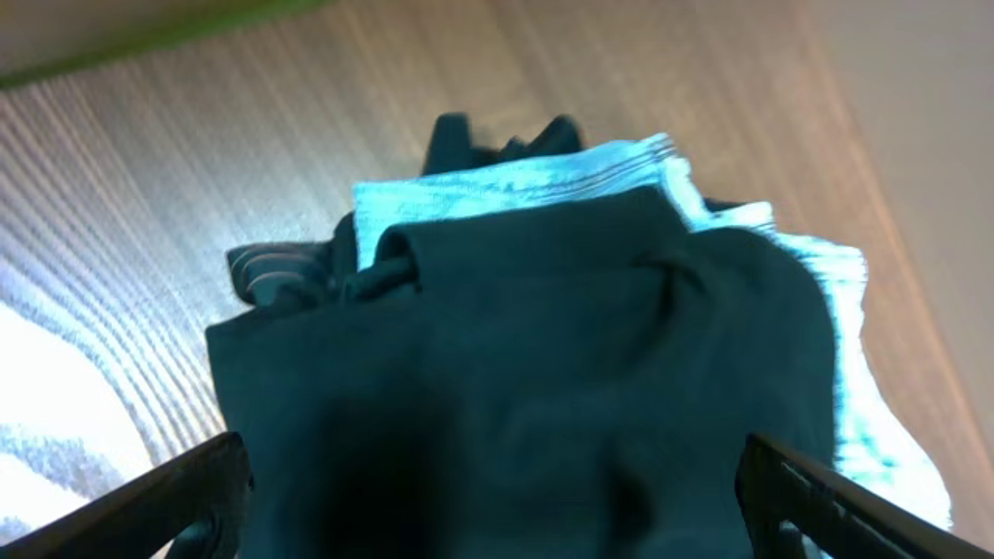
In this image, the dark cloth at (423, 413) sits on the gripper's left.
In the gripper's forward direction, the gap from the tips to the dark cloth at (423, 413) measures 0.097 metres.
